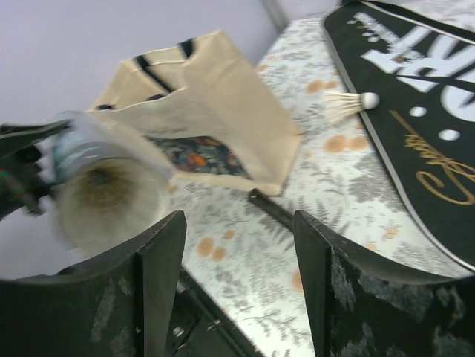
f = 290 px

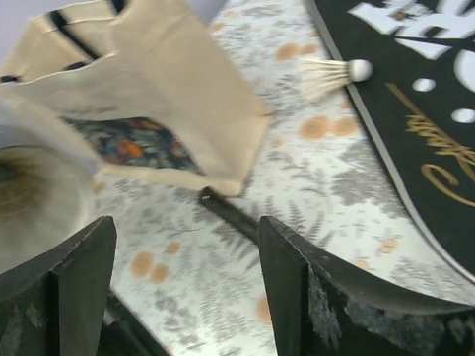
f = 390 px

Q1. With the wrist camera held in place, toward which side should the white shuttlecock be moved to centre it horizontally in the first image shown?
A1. Left.

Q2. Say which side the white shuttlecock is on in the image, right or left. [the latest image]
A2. Right.

